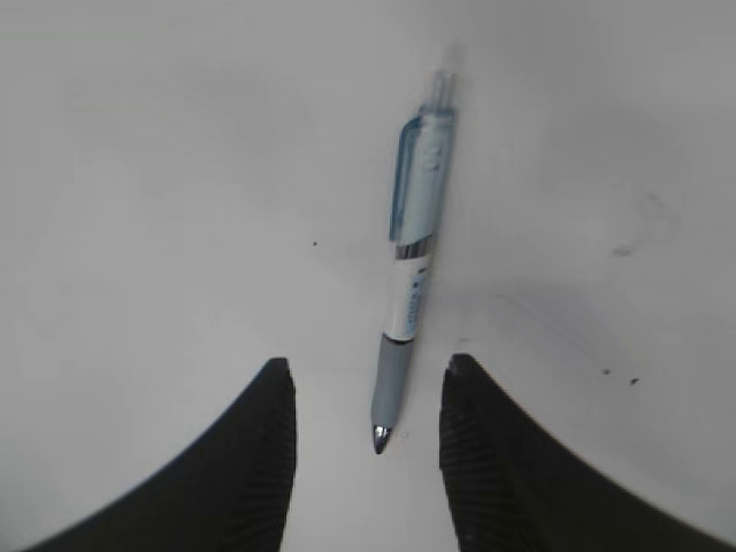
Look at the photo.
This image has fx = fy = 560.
The spot at pixel (499, 390) — depth in inches? Round it. Spell it out.
Answer:
Four inches.
Please report the distance between the lens and the spot at pixel (599, 449). (Unit: inches) Round it. Spell it out.
Answer:
Eight inches.
Find the distance between the spot at pixel (90, 478) and the camera. (Unit: inches) Round it. Spell it out.
Answer:
Eleven inches.
Tell me the distance between the camera and the spot at pixel (522, 319). (Unit: inches) Round it. Spell it out.
Answer:
Eight inches.
i need the depth for the spot at pixel (639, 372)
(Unit: inches) Round it. Spell it out.
Answer:
Eight inches.
Estimate depth: the spot at pixel (73, 246). (Unit: inches) Round it. Spell it out.
Answer:
Nine inches.
What's the camera's distance to the spot at pixel (399, 414) in inches? Round it. Spell it out.
Answer:
Nine inches.
How far does the spot at pixel (599, 449) sit from the spot at pixel (90, 478) in inches? Round it. Spell it out.
Answer:
Ten inches.
